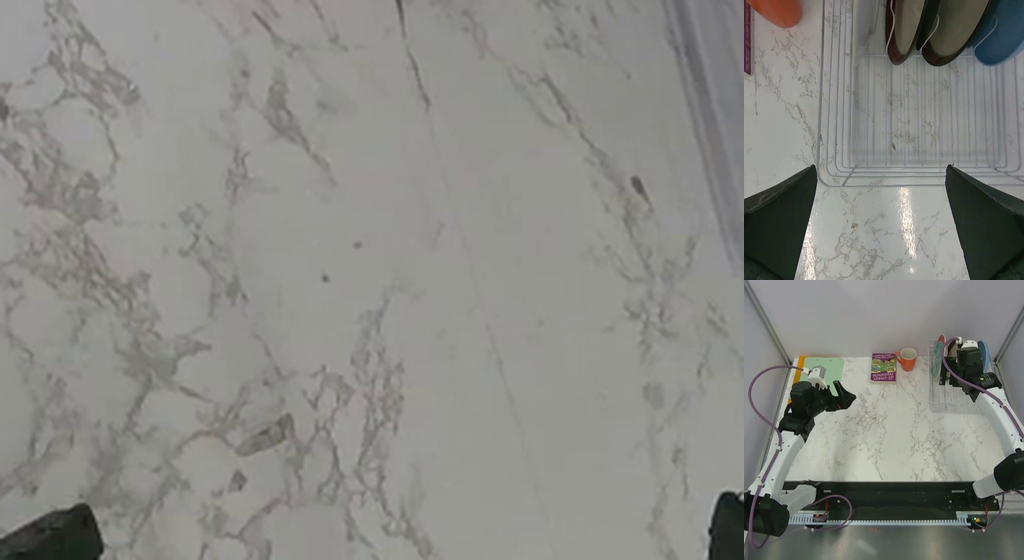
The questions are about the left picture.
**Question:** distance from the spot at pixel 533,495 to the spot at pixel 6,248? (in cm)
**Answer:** roughly 23 centimeters

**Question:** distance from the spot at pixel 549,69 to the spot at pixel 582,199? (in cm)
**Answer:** roughly 7 centimeters

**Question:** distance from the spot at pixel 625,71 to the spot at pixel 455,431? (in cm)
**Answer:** roughly 23 centimeters

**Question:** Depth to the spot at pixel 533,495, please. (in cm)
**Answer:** Depth: 44 centimeters.

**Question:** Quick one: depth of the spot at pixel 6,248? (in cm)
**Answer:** 38 centimeters, roughly.

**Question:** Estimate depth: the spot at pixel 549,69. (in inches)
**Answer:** Maybe 21 inches.

